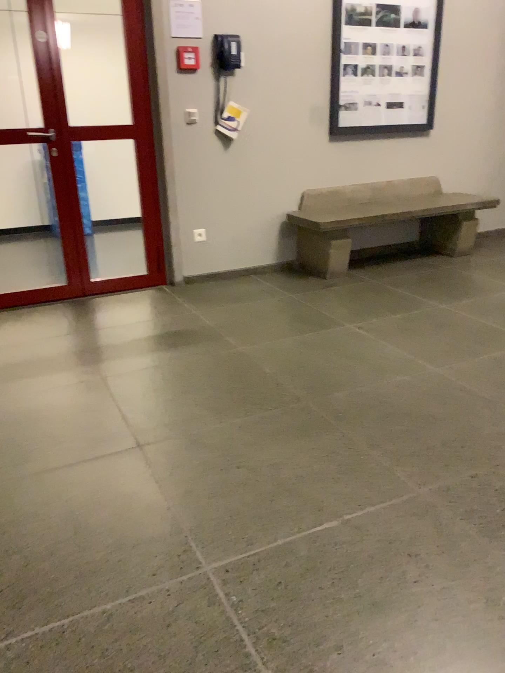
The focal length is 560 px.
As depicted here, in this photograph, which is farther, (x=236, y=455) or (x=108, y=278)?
(x=108, y=278)

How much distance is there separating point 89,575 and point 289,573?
1.73 ft

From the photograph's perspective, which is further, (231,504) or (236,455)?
(236,455)

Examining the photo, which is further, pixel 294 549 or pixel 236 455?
pixel 236 455

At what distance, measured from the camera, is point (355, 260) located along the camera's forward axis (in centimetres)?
457

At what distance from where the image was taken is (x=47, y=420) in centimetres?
227

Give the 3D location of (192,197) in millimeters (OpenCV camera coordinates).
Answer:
(-420, -934, 3953)

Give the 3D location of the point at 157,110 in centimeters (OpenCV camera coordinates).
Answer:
(-61, -143, 364)

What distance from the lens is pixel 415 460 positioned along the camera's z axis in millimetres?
1941

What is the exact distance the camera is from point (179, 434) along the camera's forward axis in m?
2.15

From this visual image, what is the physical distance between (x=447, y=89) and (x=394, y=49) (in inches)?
25.6

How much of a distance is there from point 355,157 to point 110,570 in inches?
148

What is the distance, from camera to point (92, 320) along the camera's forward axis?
3.43 meters

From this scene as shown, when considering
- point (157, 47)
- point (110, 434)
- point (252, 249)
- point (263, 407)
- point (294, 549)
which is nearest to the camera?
point (294, 549)

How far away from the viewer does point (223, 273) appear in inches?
167

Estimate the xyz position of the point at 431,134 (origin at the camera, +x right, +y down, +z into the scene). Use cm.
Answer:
(151, -163, 468)

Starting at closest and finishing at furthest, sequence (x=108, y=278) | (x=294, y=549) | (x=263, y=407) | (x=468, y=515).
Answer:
(x=294, y=549) → (x=468, y=515) → (x=263, y=407) → (x=108, y=278)

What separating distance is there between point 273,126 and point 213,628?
351cm

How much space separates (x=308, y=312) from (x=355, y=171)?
5.27 feet

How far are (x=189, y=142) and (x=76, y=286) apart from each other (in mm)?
1255

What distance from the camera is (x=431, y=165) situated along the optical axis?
4.78 meters

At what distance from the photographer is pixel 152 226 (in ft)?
12.7

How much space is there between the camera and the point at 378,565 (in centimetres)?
148
